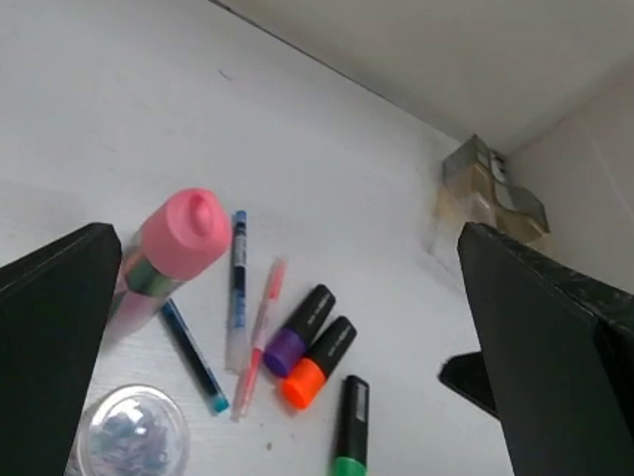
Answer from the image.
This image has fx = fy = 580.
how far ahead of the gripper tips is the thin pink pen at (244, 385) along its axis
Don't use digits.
Sixty-one millimetres
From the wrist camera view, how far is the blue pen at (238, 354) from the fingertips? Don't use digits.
Three hundred six millimetres
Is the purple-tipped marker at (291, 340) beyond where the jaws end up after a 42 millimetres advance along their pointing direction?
Yes
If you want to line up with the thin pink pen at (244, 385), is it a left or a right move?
Left
